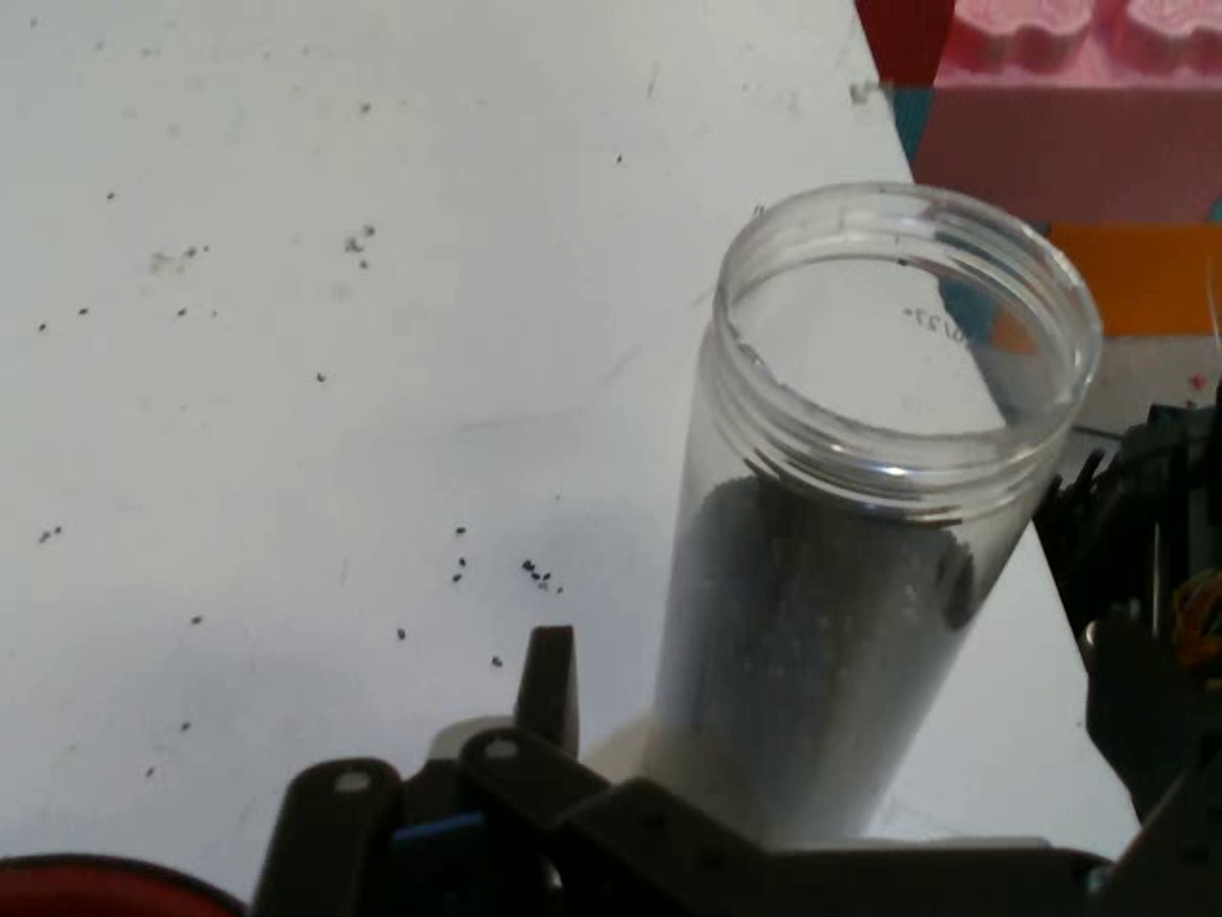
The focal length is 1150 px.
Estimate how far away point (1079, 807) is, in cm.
32.5
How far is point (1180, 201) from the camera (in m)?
1.08
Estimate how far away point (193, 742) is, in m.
0.33
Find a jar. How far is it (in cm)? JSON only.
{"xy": [816, 434], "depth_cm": 17.8}
